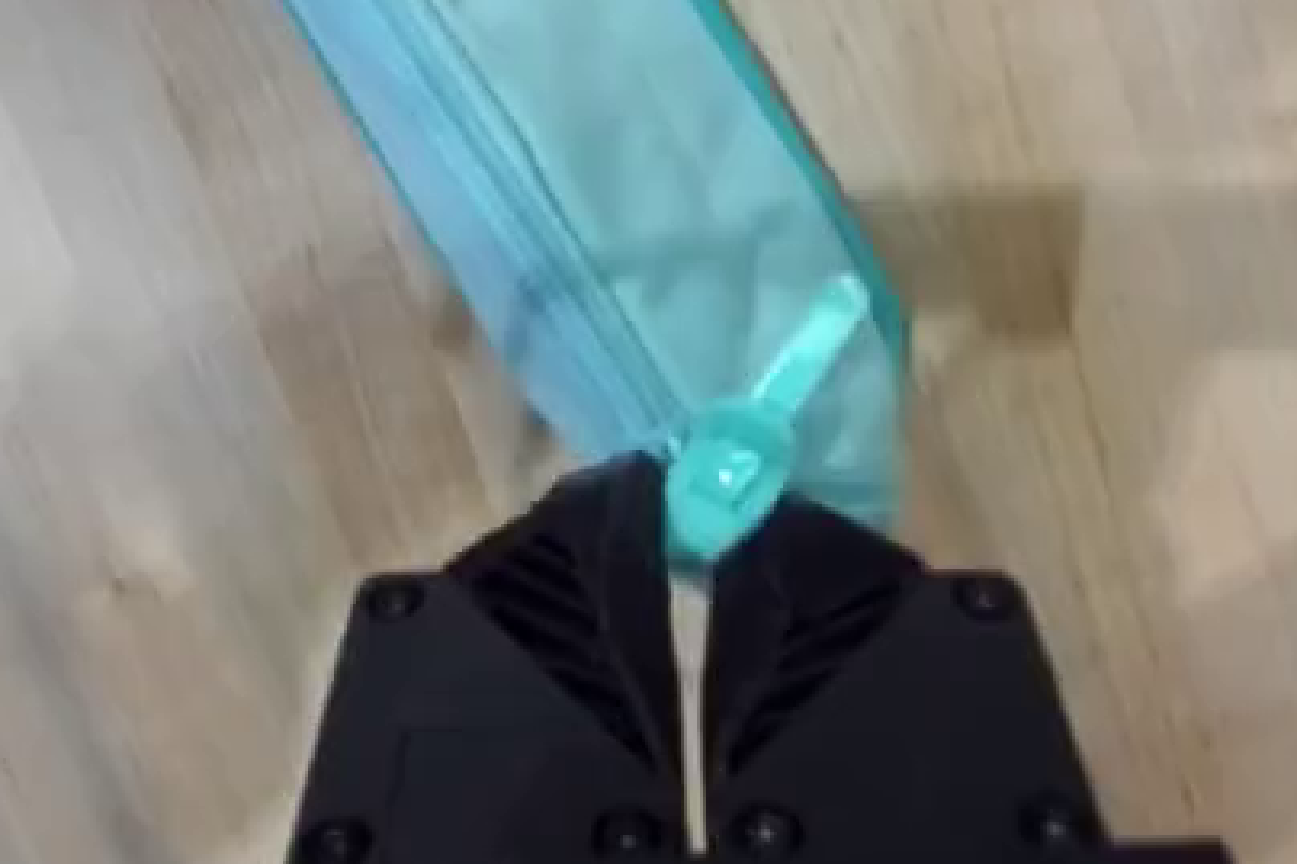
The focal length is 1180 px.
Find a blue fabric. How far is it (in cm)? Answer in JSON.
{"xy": [614, 184], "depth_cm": 26.3}
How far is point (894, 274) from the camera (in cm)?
28.6
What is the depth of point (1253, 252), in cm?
27.1
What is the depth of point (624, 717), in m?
0.15
